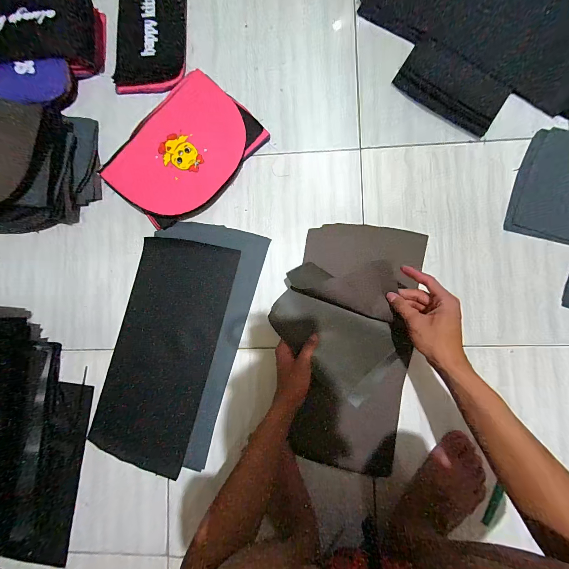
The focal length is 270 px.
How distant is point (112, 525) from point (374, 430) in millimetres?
563

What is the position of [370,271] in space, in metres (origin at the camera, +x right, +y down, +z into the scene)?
(0.150, -0.023, 0.470)

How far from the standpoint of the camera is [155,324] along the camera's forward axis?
57.7 centimetres

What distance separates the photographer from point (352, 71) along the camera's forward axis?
1.849 feet

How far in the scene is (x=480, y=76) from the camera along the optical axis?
0.552m

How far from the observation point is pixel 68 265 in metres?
0.599

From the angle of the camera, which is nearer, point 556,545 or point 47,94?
point 556,545

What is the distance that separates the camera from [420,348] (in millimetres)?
394

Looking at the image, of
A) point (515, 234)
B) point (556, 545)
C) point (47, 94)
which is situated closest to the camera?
point (556, 545)

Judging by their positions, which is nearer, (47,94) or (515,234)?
(515,234)

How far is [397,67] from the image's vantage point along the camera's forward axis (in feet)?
1.855

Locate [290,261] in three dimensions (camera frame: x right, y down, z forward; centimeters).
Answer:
(1.2, -4.7, 54.8)

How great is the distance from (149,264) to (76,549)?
60.1 centimetres

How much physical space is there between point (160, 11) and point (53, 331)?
0.741 meters

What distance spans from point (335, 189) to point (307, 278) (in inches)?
8.15

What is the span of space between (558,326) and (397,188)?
1.306 feet

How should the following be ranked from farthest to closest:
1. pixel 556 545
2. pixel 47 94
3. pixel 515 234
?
1. pixel 47 94
2. pixel 515 234
3. pixel 556 545

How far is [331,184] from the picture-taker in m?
0.555

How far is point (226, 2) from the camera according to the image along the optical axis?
1.970 ft

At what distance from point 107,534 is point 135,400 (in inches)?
10.45

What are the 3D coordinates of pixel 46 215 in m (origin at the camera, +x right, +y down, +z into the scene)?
(-0.504, -0.147, 0.574)

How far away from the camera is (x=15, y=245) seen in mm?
608
